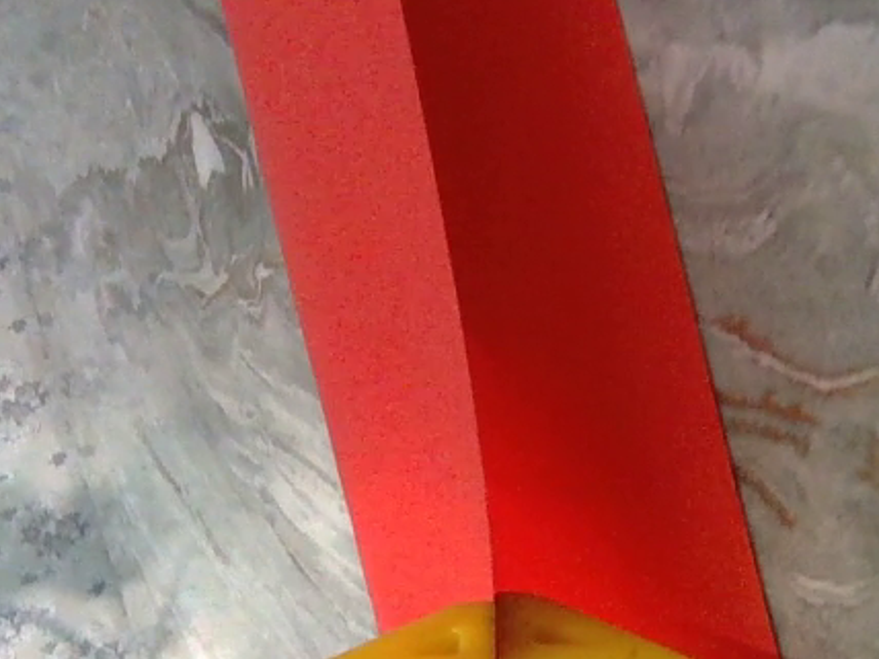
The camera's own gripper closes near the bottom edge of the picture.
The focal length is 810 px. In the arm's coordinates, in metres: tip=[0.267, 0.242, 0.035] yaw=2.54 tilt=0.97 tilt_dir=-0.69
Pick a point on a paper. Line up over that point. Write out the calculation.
Paper: pixel (485, 253)
Going straight down, the gripper lands at: (625, 573)
Error right in the picture ~ -0.009 m
Error up in the picture ~ 0.043 m
Picture right, in the arm's axes = (cos(yaw), sin(yaw)) = (cos(2.54), sin(2.54)) = (-0.824, 0.566)
Picture up, in the arm's axes = (-sin(yaw), cos(yaw)) = (-0.566, -0.824)
Move = error right * picture right + error up * picture up = -0.009 * (-0.824, 0.566) + 0.043 * (-0.566, -0.824) = (-0.017, -0.041) m
Target = tip + move = (0.267, 0.242) + (-0.017, -0.041) = (0.250, 0.201) m
Length of the move = sqrt((-0.017)**2 + (-0.041)**2) = 0.044 m
Lined up already (within 0.02 m)? 0.044 >= 0.02, so no
